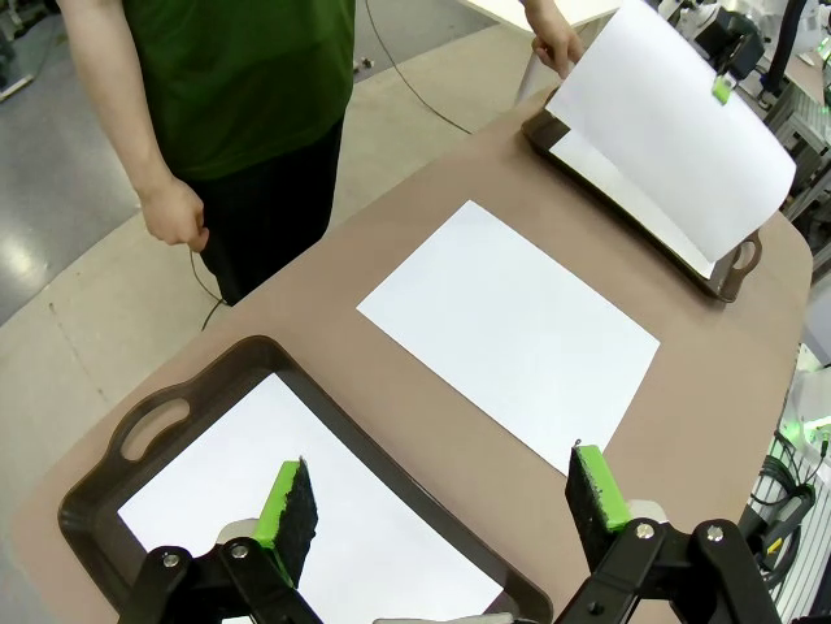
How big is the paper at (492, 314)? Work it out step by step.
Real span: about 29.6 cm
Edge pixels: (414, 252), (622, 416)
Span in the image = sqrt((622 - 414)^2 + (416 - 252)^2) = 265 px
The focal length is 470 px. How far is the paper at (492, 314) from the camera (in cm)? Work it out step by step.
Distance = focal length * real span / span in the image = 470 * 29.6 / 265 = 52.5 cm
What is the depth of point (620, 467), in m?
0.448
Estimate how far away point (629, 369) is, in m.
0.501
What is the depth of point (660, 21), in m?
0.403
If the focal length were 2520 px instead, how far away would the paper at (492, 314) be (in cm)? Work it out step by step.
Distance = focal length * real span / span in the image = 2520 * 29.6 / 265 = 281.5 cm
